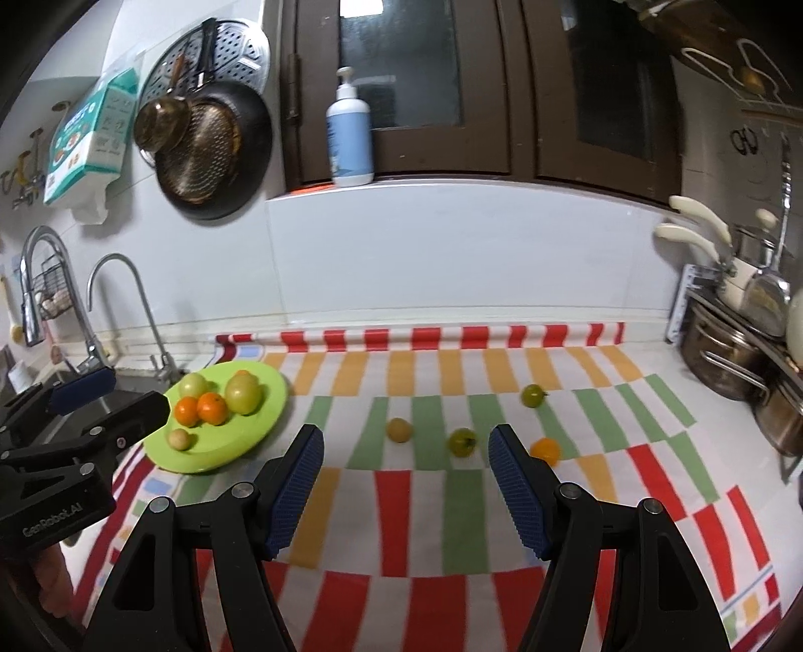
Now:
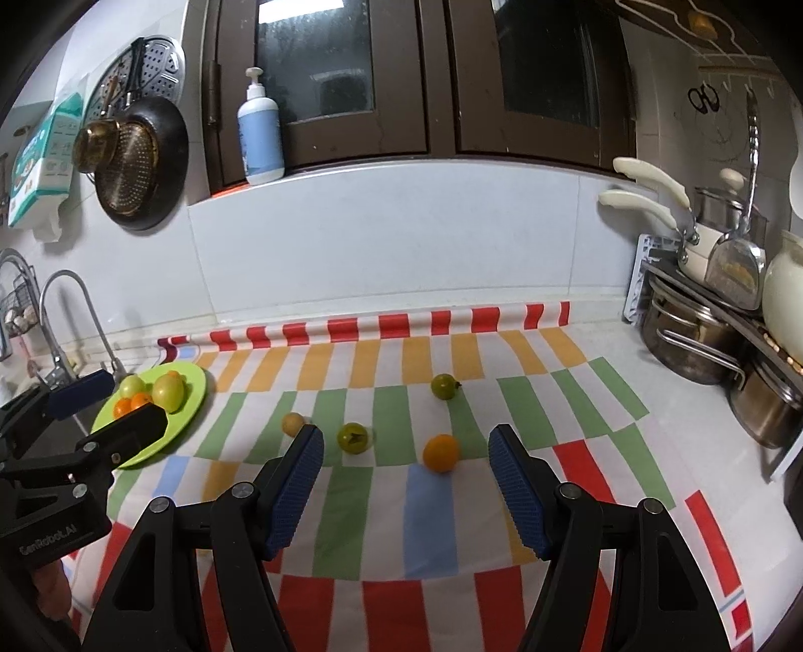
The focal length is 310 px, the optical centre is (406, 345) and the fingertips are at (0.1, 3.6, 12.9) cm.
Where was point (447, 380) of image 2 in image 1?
[537, 390]
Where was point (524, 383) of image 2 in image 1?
[594, 394]
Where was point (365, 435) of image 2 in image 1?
[475, 439]
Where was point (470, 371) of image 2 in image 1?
[549, 383]
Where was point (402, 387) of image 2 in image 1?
[492, 395]
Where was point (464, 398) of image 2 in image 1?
[548, 406]
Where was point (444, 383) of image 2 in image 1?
[535, 393]
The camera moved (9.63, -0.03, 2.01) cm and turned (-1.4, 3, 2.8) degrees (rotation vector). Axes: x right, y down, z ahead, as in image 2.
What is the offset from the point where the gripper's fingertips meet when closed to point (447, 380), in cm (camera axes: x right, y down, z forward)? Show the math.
Match in image 1: (537, 390)
Lens distortion: too large to triangulate
Estimated depth ≈ 33.4 cm
Right of the camera ≈ 4.6 cm
Down from the camera ≈ 3.9 cm
From the fingertips = (right, down, depth) − fingertips = (4.6, 3.9, 33.4) − (0.1, 3.6, 12.9) = (4.5, 0.3, 20.5) cm
Would closing now pinch that exact spot? no
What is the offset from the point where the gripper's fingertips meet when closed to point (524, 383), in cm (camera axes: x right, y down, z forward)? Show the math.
Match in image 1: (594, 394)
Lens distortion: too large to triangulate
Estimated depth ≈ 35.4 cm
Right of the camera ≈ 14.3 cm
Down from the camera ≈ 4.6 cm
From the fingertips = (right, down, depth) − fingertips = (14.3, 4.6, 35.4) − (0.1, 3.6, 12.9) = (14.2, 1.0, 22.5) cm
Would closing now pinch that exact spot? no
